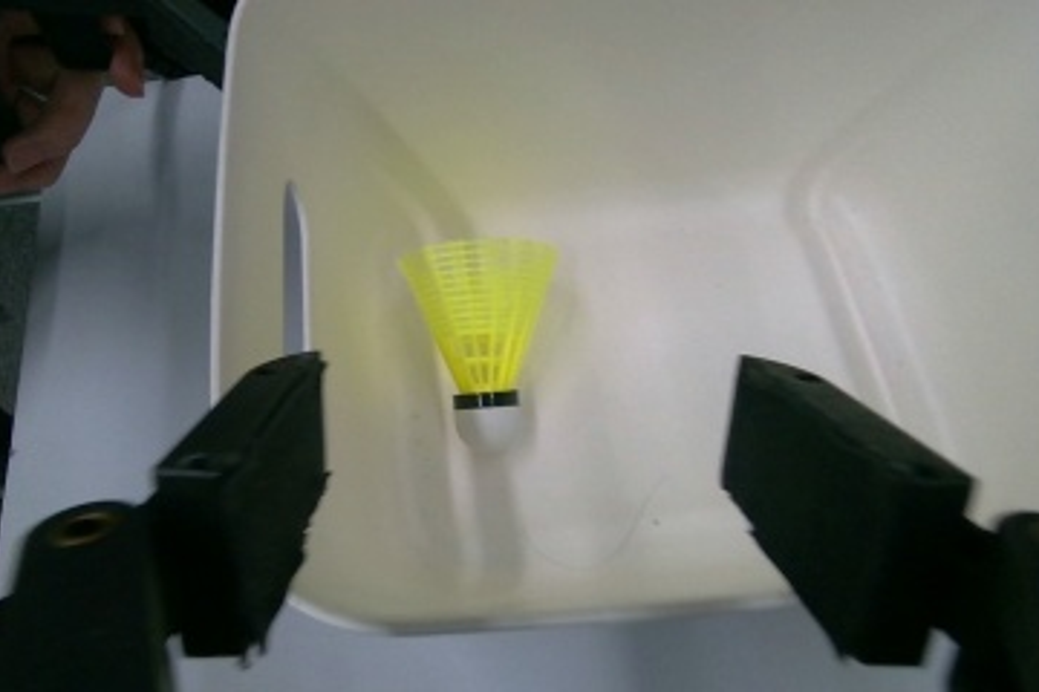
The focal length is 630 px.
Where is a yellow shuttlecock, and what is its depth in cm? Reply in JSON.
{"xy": [480, 281], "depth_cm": 24.4}
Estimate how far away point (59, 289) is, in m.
0.304
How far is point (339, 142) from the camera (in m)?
0.222
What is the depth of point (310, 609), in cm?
9.1
